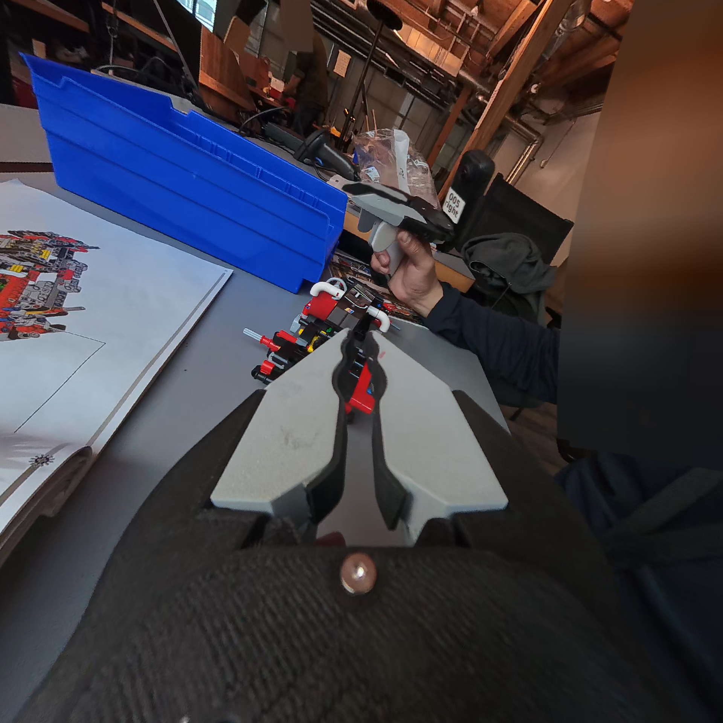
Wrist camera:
Looking through the camera, the spot at pixel <306, 396> is about 93 millimetres away.
The camera sees the spot at pixel <247, 113> at a depth of 819 millimetres.
As the crow flies, the spot at pixel <130, 116> to the spot at pixel <247, 113> is 721 millimetres.
The camera is separated from the spot at pixel <533, 352> by 455 millimetres.
